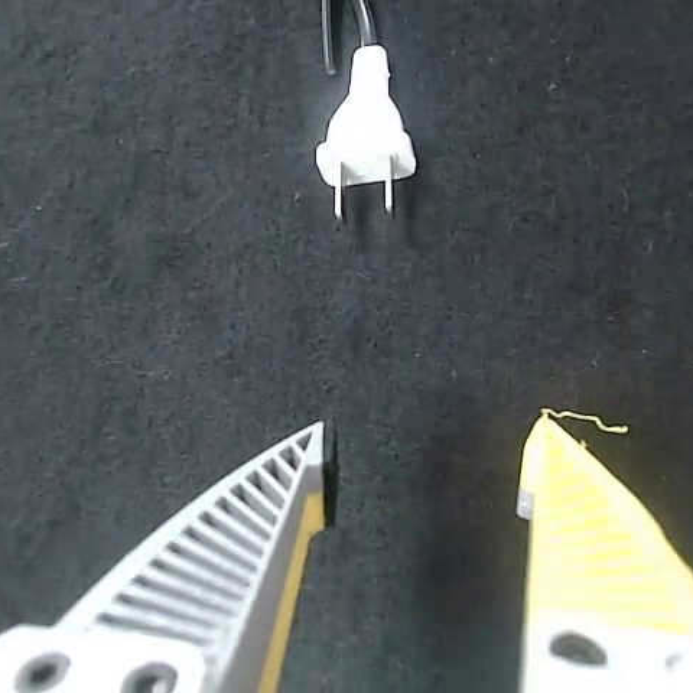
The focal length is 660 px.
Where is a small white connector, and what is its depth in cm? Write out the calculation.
Position in the image: (365, 147)
Opposite edges: (317, 146), (402, 122)
Size in the image = sqrt((402 - 317)**2 + (146 - 122)**2) = 88 px
Actual size ~ 2.2 cm
Depth = focal length * actual size / size in the image = 660 * 2.2 / 88 = 16.5 cm
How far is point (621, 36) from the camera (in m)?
0.169
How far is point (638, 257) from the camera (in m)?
0.153
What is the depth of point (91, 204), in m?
0.185
